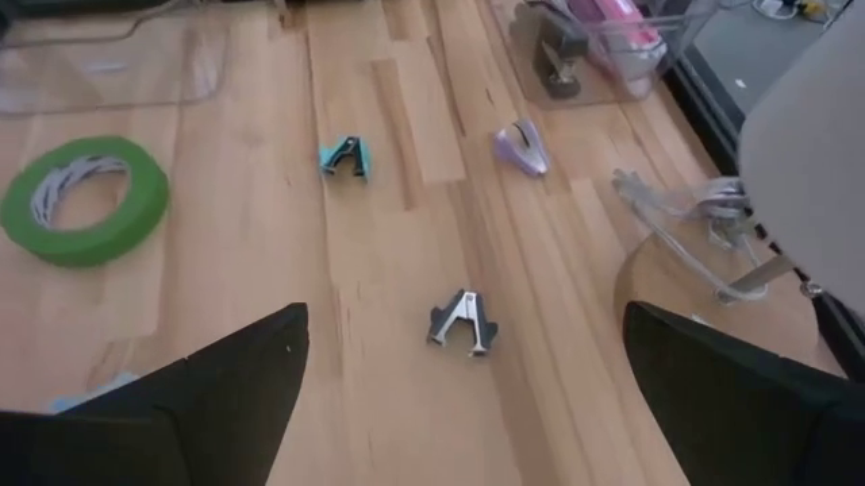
Q1. The dark remover at (468, 305) doesn't move. Which direction in the frame, up or down, does the stapler at (554, 61) have to travel to reach it?
A1. down

Q2. Which horizontal direction, as seen in the wrist camera image, should the stapler at (554, 61) be moved so it's aligned with the gripper?
A2. left

